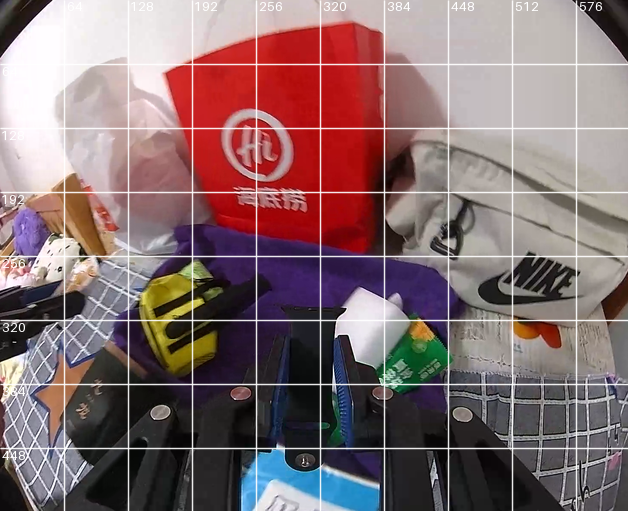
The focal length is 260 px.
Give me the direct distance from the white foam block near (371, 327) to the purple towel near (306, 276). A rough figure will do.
14 centimetres
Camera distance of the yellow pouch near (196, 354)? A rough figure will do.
23 centimetres
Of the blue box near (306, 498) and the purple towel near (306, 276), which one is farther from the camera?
the purple towel
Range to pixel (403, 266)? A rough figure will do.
27 centimetres
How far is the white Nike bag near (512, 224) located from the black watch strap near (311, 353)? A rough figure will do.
22 centimetres
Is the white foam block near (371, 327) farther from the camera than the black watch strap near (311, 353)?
yes
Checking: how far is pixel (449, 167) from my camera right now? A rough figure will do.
22 centimetres
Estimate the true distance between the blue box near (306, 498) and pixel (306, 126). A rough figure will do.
29 centimetres
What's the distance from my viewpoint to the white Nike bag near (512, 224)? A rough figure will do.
19 centimetres
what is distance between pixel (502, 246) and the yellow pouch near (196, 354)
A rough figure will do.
32 centimetres
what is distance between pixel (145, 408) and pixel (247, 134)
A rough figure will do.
29 centimetres
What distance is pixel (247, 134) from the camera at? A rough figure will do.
25 centimetres
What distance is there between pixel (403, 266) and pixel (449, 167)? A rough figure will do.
12 centimetres
